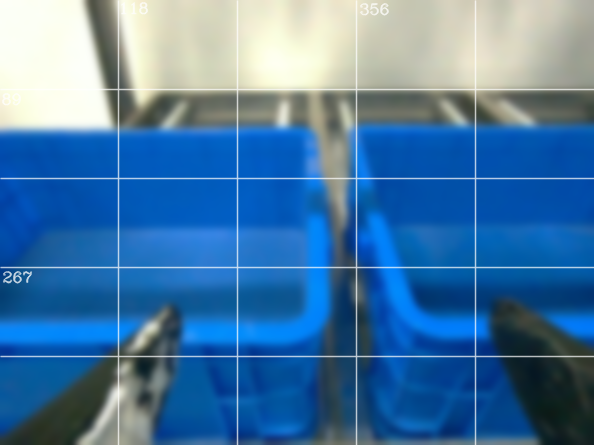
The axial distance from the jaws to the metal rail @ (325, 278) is 13.3 cm.
